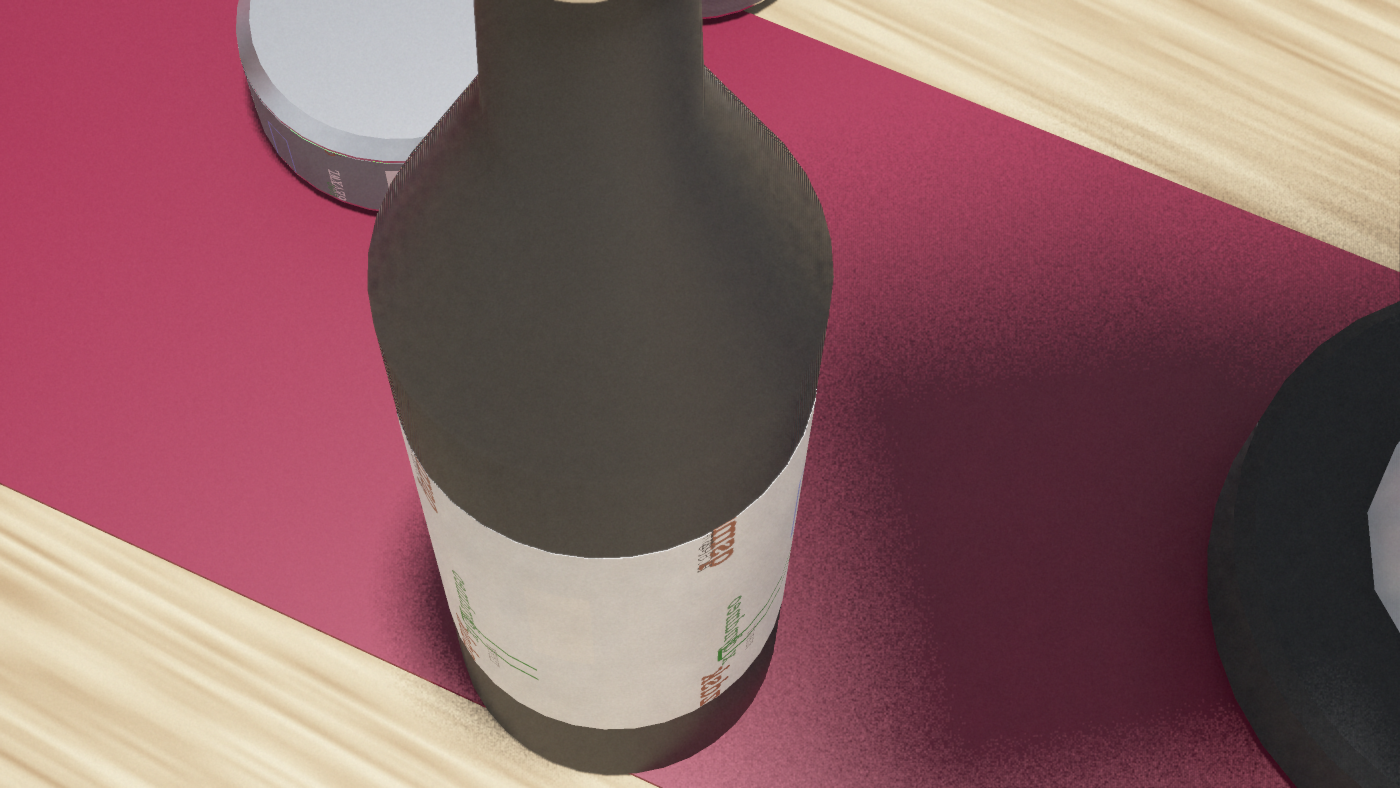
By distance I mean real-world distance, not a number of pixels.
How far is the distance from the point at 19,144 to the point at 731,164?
12.52 inches

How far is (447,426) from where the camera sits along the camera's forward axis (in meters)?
0.348

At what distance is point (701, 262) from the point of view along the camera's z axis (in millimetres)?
323

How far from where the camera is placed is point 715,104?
0.319 meters

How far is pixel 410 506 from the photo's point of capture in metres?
0.542

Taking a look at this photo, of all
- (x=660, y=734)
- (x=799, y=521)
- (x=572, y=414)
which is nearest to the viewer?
(x=572, y=414)

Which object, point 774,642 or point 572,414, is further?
point 774,642

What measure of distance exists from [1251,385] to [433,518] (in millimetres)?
241

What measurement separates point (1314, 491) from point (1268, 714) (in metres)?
0.052

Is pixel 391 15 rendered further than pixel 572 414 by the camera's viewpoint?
Yes

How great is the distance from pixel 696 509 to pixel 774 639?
15.2cm

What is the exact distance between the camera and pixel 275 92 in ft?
1.801

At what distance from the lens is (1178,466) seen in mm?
550

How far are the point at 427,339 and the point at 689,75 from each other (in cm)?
7.0

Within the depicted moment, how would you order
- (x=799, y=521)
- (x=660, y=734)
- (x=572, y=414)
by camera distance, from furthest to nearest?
(x=799, y=521)
(x=660, y=734)
(x=572, y=414)

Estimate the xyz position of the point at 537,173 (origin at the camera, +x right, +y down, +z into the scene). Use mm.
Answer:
(-22, -30, 305)

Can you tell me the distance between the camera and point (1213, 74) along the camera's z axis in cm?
59.8

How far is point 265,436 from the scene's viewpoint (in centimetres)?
54.9

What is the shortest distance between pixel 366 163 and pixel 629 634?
0.179 m

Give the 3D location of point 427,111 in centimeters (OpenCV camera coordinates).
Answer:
(-6.7, -7.0, 54.7)

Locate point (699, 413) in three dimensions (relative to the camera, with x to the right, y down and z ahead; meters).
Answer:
(0.000, 0.003, 0.341)

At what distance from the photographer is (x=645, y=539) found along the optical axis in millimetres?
373
